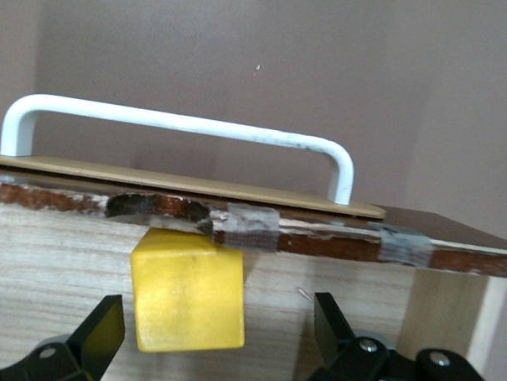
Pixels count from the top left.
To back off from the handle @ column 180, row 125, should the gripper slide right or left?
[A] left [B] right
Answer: [B] right
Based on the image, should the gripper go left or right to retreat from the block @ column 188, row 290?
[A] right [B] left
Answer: [A] right
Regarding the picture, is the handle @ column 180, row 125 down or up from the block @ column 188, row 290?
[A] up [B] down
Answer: [A] up
